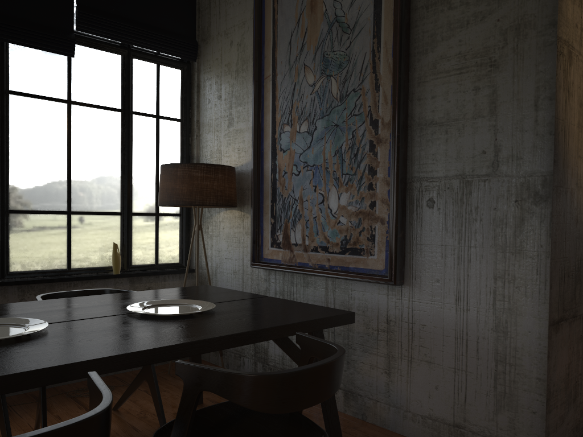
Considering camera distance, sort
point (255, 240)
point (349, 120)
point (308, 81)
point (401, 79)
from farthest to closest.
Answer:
point (255, 240) → point (308, 81) → point (349, 120) → point (401, 79)

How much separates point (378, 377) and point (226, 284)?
201 cm

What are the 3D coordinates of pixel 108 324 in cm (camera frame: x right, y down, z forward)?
(-96, 47, 265)

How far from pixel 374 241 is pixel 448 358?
97 cm

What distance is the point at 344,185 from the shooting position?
3.99m

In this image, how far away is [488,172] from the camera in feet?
10.5

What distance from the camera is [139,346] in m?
2.19

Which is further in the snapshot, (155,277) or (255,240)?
(155,277)

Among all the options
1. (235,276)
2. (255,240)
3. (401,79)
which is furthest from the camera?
(235,276)

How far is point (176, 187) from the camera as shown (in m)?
4.53

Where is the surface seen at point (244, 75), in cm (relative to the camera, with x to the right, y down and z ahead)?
(-46, -157, 500)

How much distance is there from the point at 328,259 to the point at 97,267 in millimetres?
2365

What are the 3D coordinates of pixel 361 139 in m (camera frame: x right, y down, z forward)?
(0.53, -0.73, 3.87)

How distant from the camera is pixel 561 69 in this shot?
2955 millimetres

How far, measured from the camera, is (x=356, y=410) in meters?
4.00

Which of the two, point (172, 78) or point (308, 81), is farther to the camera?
point (172, 78)

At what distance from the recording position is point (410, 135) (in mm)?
3619

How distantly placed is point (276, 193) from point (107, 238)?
5.90ft

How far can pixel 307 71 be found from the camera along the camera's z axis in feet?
14.0

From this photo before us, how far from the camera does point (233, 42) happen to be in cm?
512

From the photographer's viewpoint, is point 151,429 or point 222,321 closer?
point 222,321

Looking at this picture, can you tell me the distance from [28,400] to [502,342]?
378 centimetres

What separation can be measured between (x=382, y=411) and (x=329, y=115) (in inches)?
92.8
